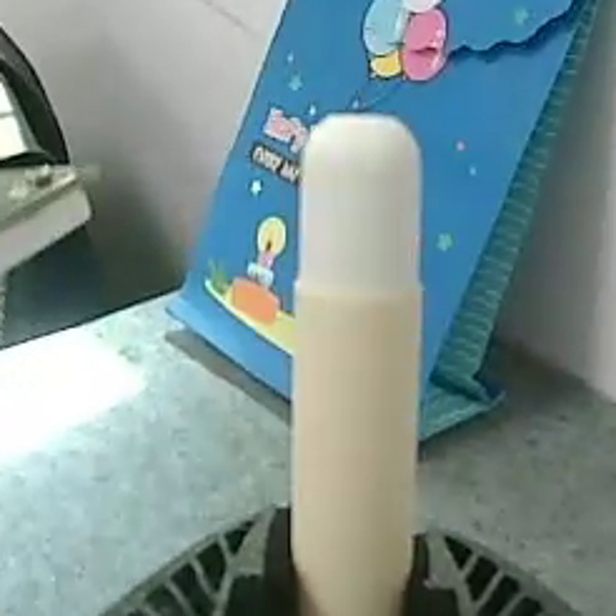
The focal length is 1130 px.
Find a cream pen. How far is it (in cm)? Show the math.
Position in the image: (354, 482)
Endpoints: (294, 523), (414, 523)
Apparent size = 414 − 294 = 120 px
Real size ≈ 1.3 cm
Depth = focal length × real size ÷ apparent size = 1130 × 1.3 ÷ 120 = 12.2 cm
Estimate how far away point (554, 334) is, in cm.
61.1
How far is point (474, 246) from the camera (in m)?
0.52
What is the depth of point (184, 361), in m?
0.59
